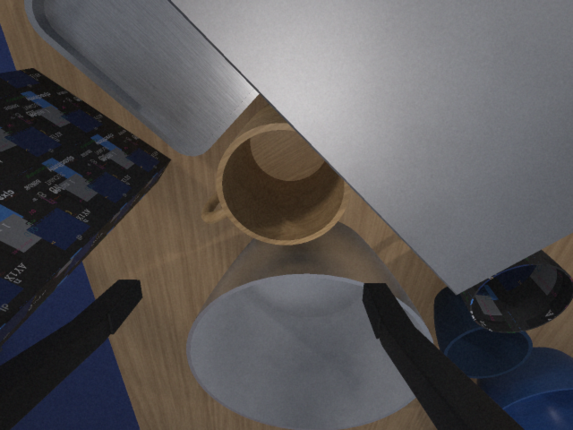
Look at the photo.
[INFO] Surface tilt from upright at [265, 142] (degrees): 90
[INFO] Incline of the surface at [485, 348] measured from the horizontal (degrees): 81
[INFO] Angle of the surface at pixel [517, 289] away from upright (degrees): 4
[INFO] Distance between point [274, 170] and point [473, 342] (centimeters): 33
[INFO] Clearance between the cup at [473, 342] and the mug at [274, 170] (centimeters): 21
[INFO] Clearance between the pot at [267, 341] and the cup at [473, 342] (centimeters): 5
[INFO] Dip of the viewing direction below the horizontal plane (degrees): 59
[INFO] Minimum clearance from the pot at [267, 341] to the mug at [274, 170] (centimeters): 1
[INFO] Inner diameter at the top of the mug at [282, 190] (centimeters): 9
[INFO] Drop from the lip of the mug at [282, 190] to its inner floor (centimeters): 10
